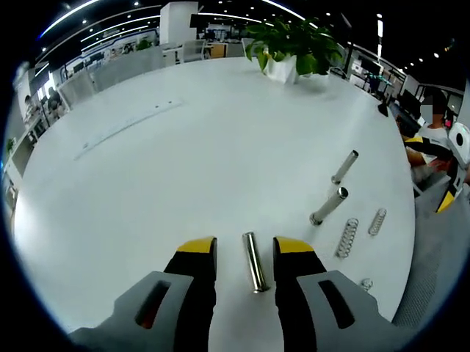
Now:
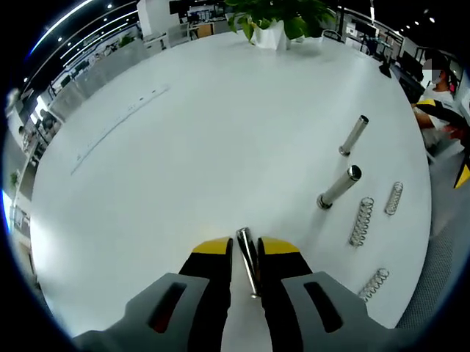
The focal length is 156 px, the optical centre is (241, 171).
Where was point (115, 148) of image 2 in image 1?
[127, 147]
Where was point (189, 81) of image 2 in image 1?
[203, 99]
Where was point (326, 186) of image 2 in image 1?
[317, 206]
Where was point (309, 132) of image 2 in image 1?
[307, 161]
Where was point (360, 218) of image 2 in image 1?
[346, 235]
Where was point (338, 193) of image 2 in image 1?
[328, 211]
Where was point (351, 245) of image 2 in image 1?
[337, 256]
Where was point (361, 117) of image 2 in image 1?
[353, 152]
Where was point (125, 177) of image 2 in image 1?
[136, 176]
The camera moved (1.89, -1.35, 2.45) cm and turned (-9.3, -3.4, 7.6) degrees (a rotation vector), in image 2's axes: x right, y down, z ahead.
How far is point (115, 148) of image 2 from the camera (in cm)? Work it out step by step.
Same point in image 1: (127, 147)
Lens distortion: too large to triangulate
Depth by eye ≈ 19.5 cm
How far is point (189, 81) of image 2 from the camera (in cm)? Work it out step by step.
Same point in image 1: (203, 99)
Lens distortion: too large to triangulate
Depth by eye ≈ 29.1 cm
